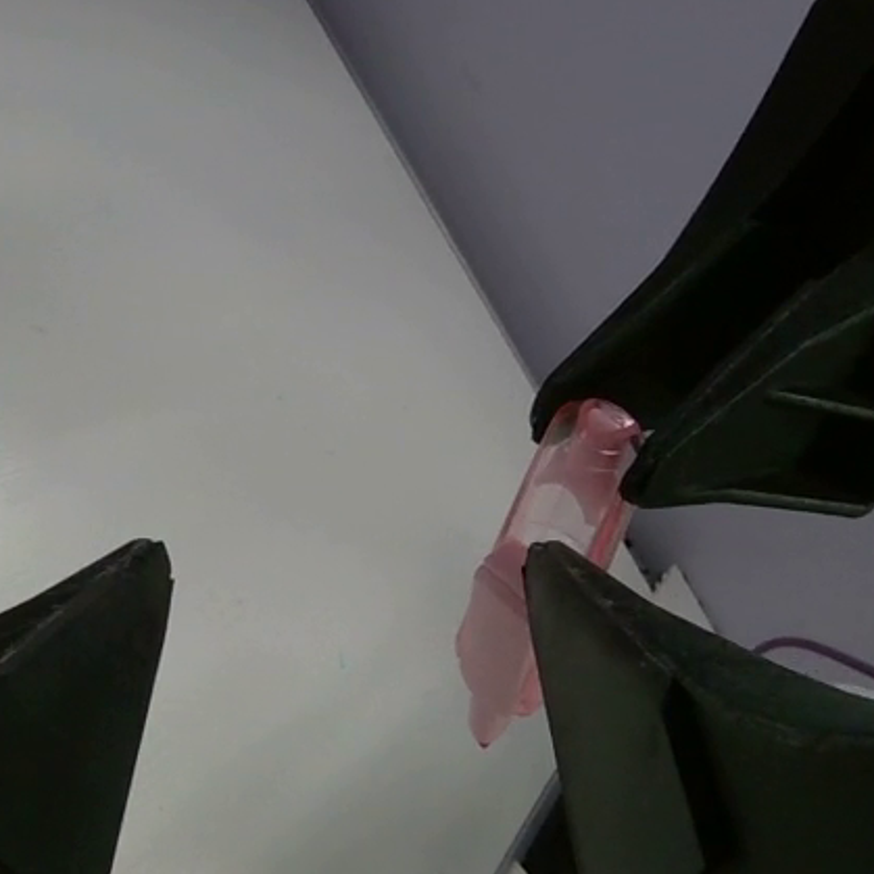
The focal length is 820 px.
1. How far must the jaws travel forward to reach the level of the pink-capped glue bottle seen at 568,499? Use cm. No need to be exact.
2 centimetres
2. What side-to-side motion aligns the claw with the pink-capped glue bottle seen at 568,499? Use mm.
right 45 millimetres
